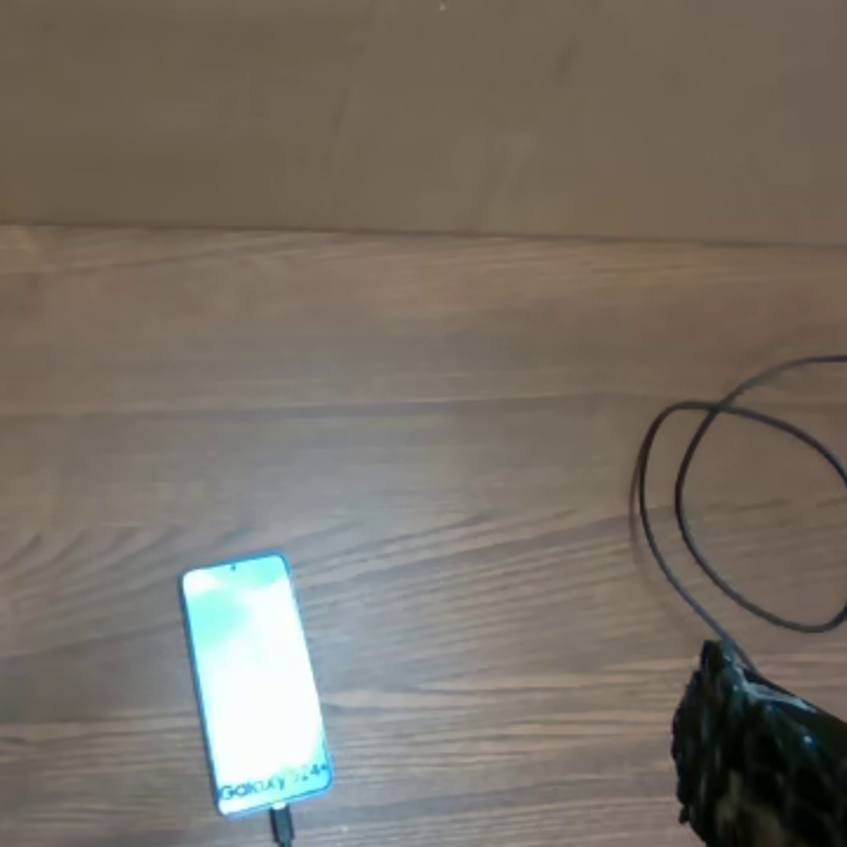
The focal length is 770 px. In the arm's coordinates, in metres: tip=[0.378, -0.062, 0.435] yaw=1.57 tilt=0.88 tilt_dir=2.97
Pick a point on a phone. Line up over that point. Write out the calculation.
Phone: pixel (250, 662)
Where the gripper would land: (186, 740)
Error right in the picture ≈ 0.038 m
Error up in the picture ≈ 0.050 m
Picture right, in the arm's axes = (cos(yaw), sin(yaw)) = (cos(1.57), sin(1.57)) = (0.001, 1.000)
Picture up, in the arm's axes = (-sin(yaw), cos(yaw)) = (-1.000, 0.001)
Move = error right × picture right + error up × picture up = 0.038 × (0.001, 1.000) + 0.050 × (-1.000, 0.001) = (-0.050, 0.038) m
Target = tip + move = (0.378, -0.062) + (-0.050, 0.038) = (0.328, -0.024) m
Distance to move = √((-0.050)² + 0.038²) = 0.063 m
Lined up before moving (within 0.02 m)? 0.063 ≥ 0.02, so no
